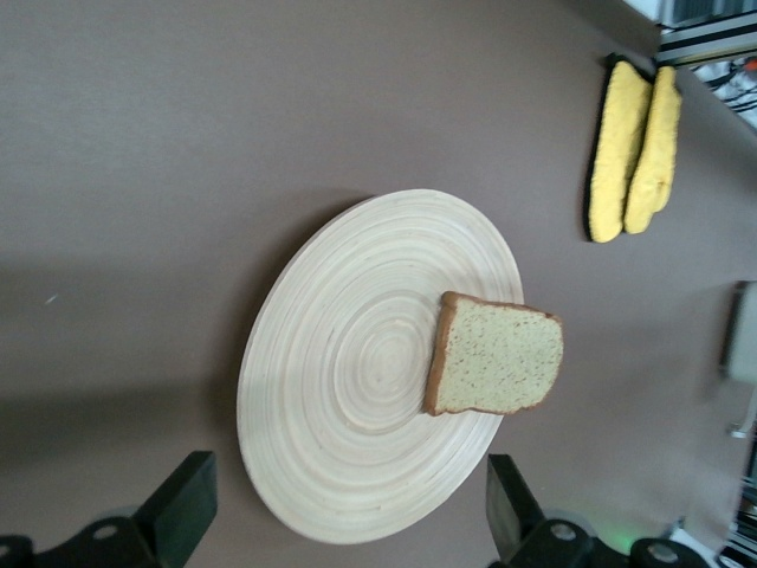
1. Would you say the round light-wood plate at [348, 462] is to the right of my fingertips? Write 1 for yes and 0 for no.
0
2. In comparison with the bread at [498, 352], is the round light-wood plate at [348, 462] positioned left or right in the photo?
left
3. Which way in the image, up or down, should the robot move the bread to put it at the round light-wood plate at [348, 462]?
down
